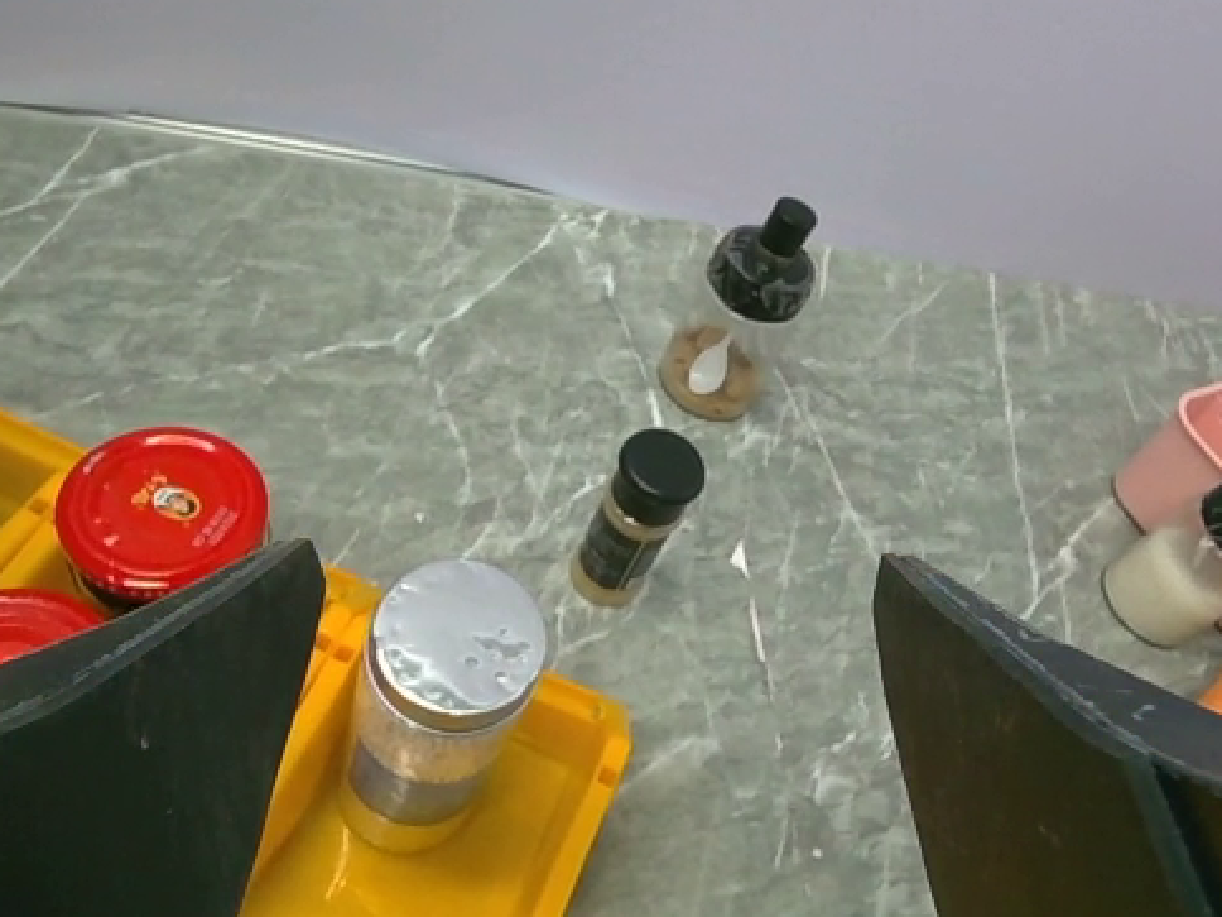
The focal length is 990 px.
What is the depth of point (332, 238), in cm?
61.7
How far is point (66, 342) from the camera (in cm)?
51.8
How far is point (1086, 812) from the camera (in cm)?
8.0
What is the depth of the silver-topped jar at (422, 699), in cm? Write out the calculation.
True size ≈ 5.4 cm
Opposite edges: (361, 669), (504, 740)
Size in the image = √((504 − 361)² + (740 − 669)²) = 160 px
Depth = focal length × true size / size in the image = 990 × 5.4 / 160 = 33.4 cm
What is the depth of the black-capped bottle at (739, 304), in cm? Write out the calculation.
True size ≈ 5.7 cm
Opposite edges: (699, 284), (789, 329)
Size in the image = √((789 − 699)² + (329 − 284)²) = 101 px
Depth = focal length × true size / size in the image = 990 × 5.7 / 101 = 55.9 cm
